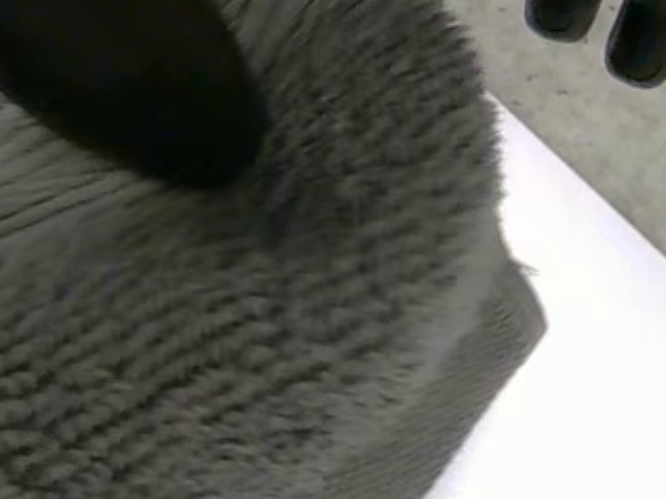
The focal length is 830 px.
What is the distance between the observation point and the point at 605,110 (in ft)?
1.753

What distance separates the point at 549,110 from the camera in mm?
552

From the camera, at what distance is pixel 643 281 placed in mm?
479

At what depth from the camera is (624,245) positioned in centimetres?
50.3

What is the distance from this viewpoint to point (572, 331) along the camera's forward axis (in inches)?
15.63

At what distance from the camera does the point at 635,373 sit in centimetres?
40.0

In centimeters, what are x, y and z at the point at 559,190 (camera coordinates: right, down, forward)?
(13.7, -3.6, 50.6)

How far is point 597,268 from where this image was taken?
17.86 inches

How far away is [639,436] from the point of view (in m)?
0.371

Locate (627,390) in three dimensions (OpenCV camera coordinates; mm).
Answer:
(137, 66, 389)

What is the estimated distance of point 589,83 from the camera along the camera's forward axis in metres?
0.537
